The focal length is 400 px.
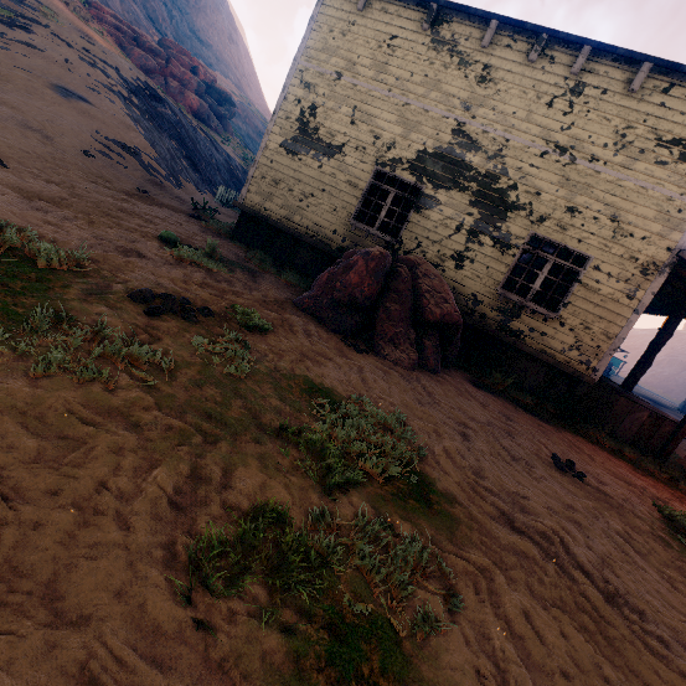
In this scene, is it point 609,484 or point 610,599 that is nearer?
point 610,599

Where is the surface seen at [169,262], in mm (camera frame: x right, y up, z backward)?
(-2752, 1281, -6085)

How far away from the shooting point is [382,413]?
13.9 feet

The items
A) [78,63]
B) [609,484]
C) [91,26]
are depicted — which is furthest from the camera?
[91,26]

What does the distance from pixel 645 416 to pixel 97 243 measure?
35.5 ft

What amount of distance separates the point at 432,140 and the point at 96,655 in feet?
34.2

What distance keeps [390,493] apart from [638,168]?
359 inches

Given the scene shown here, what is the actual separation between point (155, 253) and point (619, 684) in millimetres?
6761

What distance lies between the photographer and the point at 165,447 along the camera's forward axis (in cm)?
231

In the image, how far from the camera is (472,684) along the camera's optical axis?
1.89m

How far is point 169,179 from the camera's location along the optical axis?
1496 cm

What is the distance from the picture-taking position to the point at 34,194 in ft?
19.8

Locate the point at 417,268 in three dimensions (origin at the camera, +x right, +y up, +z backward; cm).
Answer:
(145, 149, -785)

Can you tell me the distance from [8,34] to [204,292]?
1853cm

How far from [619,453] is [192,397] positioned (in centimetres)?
868

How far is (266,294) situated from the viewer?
7.02 metres

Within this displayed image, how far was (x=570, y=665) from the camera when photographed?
2293 mm

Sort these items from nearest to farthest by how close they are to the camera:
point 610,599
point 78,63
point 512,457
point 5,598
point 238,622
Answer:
point 5,598 < point 238,622 < point 610,599 < point 512,457 < point 78,63

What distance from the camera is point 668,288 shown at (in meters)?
10.8

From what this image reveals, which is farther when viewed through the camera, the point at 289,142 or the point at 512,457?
the point at 289,142

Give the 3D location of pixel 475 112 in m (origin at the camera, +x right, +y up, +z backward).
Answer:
(3.04, 5.34, -9.04)

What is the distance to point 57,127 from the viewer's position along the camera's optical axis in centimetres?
1105

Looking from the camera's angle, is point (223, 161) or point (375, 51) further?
point (223, 161)
